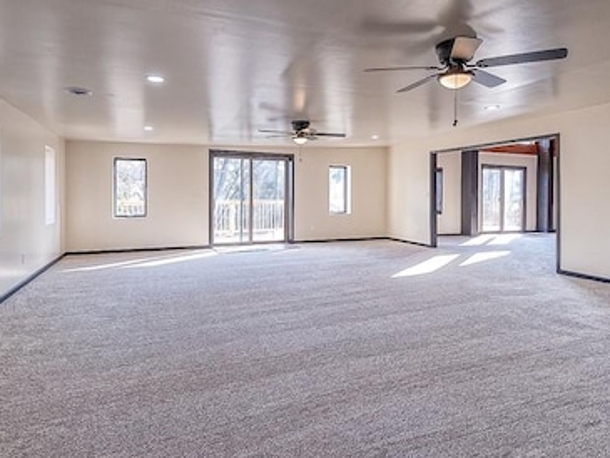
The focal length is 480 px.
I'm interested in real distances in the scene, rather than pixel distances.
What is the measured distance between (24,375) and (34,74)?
2.58m

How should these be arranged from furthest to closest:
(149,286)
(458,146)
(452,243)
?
(452,243)
(458,146)
(149,286)

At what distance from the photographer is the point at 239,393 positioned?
116 inches

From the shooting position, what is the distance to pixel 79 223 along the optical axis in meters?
9.32

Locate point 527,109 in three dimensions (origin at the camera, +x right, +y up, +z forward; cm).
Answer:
(297, 161, 620)

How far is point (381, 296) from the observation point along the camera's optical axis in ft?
17.8

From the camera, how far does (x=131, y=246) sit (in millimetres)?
9734

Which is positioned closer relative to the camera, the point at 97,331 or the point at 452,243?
the point at 97,331

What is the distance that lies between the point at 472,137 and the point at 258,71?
5.27 m

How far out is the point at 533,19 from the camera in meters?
2.88

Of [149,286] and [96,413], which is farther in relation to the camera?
[149,286]

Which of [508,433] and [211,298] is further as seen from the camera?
[211,298]

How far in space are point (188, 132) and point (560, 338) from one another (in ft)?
20.8

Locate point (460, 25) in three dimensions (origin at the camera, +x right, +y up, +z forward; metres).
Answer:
(1.01, 1.33, 3.00)

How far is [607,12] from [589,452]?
97.5 inches

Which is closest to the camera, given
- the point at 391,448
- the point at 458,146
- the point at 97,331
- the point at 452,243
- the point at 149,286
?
the point at 391,448

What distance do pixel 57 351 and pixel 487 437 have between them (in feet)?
10.0

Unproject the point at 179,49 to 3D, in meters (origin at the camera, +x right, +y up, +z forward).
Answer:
(-0.93, 1.35, 3.49)

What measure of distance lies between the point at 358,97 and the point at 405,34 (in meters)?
2.12

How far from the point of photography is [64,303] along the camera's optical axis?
17.3 ft

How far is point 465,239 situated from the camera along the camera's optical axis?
11484mm

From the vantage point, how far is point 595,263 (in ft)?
20.4

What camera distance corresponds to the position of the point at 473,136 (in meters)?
8.11
